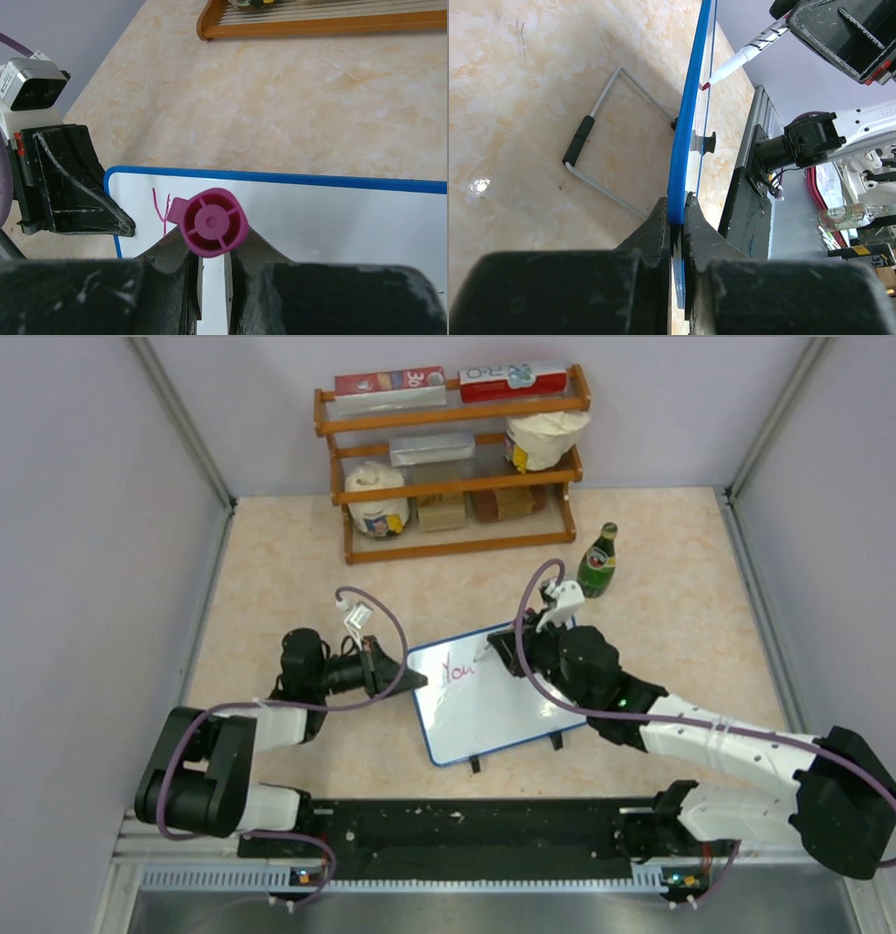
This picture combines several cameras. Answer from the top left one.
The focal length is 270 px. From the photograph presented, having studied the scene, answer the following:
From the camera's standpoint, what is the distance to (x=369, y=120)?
32.2cm

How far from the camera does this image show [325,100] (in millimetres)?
357

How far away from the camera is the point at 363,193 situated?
0.157m

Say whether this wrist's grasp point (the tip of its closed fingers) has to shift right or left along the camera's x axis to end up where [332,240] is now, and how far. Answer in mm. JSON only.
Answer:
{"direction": "right", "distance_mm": 73}

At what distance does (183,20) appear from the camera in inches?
22.63

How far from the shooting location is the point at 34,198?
251 millimetres

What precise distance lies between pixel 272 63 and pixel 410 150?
0.757 feet

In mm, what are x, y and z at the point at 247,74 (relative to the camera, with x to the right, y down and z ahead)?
(39, -152, 434)

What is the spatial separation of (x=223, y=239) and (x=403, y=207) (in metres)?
0.123

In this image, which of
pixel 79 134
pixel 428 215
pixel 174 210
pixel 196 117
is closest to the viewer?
pixel 174 210

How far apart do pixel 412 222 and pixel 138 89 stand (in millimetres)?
514

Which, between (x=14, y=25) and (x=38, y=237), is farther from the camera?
(x=14, y=25)

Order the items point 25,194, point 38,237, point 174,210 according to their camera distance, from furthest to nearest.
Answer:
point 38,237, point 25,194, point 174,210

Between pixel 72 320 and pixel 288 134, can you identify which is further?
pixel 288 134

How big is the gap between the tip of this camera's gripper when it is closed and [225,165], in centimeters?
23.3

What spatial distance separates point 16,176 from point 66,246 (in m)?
0.247

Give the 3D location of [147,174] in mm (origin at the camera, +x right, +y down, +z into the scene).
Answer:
(-63, 4, 225)

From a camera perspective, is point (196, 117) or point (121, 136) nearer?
point (196, 117)

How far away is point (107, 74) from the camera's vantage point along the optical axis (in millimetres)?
614

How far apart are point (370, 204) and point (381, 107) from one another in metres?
0.217

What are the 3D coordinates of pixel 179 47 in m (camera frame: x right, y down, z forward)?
(-0.087, -0.242, 0.541)

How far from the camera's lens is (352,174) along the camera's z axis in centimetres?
30.5

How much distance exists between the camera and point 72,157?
0.847 feet

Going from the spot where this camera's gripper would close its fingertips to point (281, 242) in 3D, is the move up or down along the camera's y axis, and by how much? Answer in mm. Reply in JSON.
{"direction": "down", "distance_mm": 31}

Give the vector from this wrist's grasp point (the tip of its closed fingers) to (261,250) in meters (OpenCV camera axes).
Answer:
(0.016, 0.006, -0.059)

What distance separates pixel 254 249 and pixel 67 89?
708mm

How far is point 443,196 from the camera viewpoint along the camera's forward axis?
137mm
